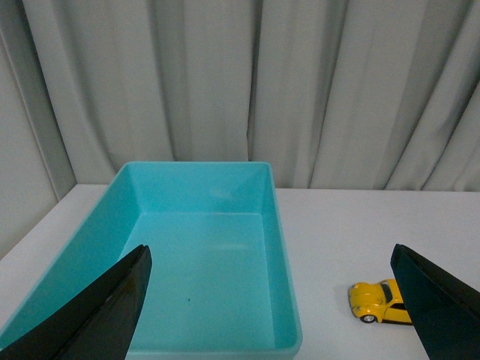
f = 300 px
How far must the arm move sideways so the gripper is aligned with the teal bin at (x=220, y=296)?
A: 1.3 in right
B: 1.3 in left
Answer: B
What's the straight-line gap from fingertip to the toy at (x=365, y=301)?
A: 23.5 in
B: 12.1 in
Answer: B
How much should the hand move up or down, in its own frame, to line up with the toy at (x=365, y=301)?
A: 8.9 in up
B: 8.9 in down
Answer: B
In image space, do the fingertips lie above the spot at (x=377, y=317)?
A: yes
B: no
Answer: A
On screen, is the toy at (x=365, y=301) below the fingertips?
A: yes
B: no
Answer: A
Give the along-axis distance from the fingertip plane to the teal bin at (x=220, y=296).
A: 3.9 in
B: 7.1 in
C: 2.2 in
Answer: B
